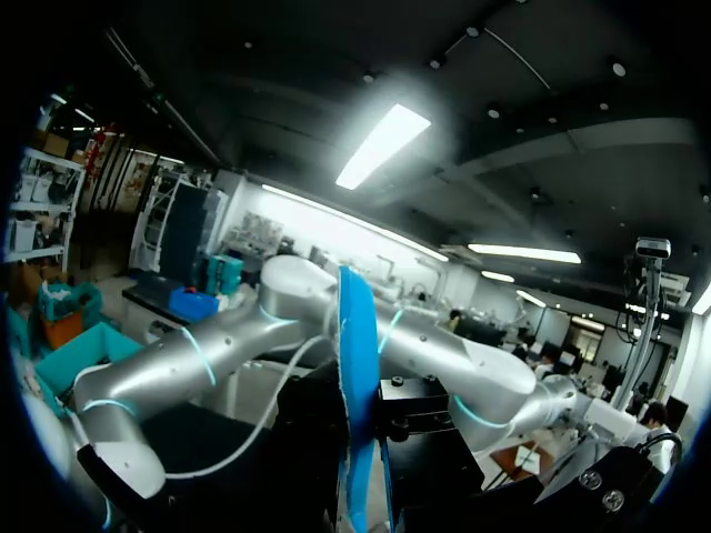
From the lens, the point at (498,297) is about six hundred thirty-nine centimetres away.
From the viewpoint of this photo, the point at (378,162) is two hundred thirty-five centimetres away.
From where the picture was taken, the point at (286,88) is about two hundred two centimetres away.
As far as I can tell, the point at (316,237) is six hundred fifty-four centimetres from the camera.
The point at (209,198) is at a depth of one hundred thirty-six centimetres.
The point at (238,166) appears at a camera distance of five hundred thirty-seven centimetres.
The vector from the point at (316,237) to the point at (498,297) has a length of five hundred seventy-five centimetres.
The camera sees the point at (519,134) at a depth of one hundred sixty-three centimetres.
